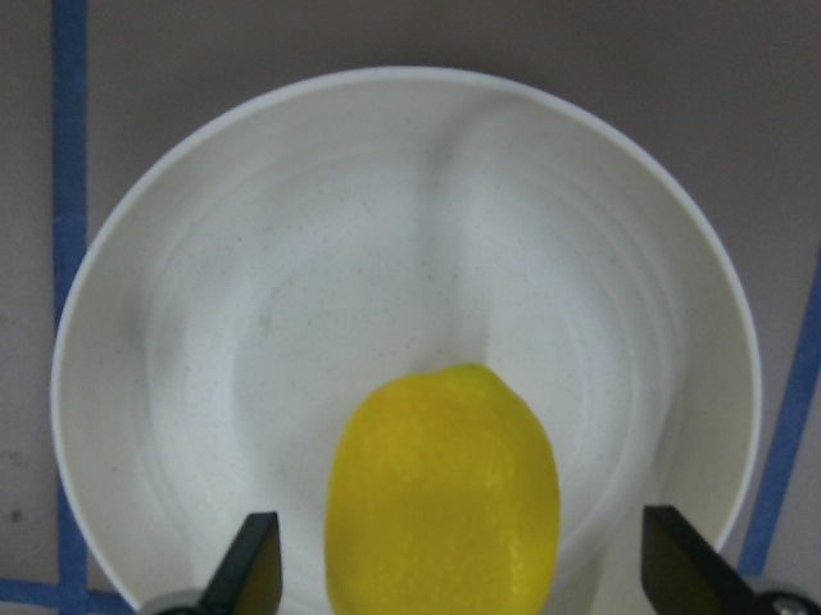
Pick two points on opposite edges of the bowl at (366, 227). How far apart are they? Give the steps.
Actual size ≈ 19.0 cm
Opposite edges: (56, 342), (754, 339)
Apparent size = √((754 − 56)² + (342 − 339)²) = 698 px
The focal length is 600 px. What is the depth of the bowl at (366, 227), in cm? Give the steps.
Depth = focal length × actual size / apparent size = 600 × 19.0 / 698 = 16.3 cm
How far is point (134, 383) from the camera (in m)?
0.181
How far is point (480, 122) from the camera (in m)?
0.160
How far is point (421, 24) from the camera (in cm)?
16.9
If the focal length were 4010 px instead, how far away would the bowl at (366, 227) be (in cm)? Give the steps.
Depth = focal length × actual size / apparent size = 4010 × 19.0 / 698 = 109.2 cm
